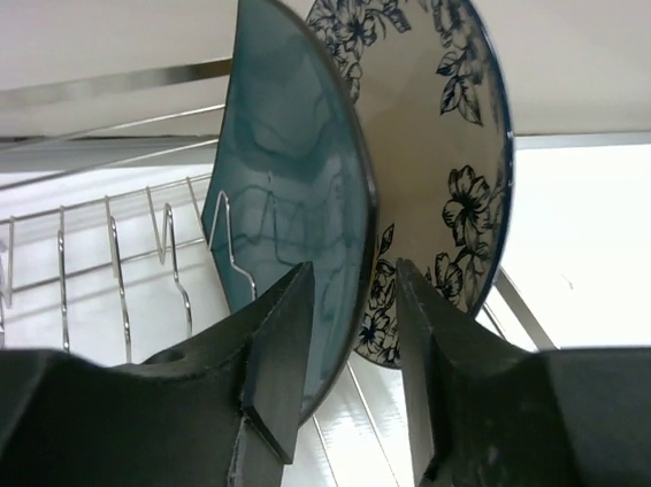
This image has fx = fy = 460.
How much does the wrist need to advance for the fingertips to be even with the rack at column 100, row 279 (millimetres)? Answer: 90 millimetres
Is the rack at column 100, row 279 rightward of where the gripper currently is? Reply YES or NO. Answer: NO
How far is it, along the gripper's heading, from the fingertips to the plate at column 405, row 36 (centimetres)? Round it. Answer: 13 centimetres
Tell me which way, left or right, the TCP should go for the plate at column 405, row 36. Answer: right
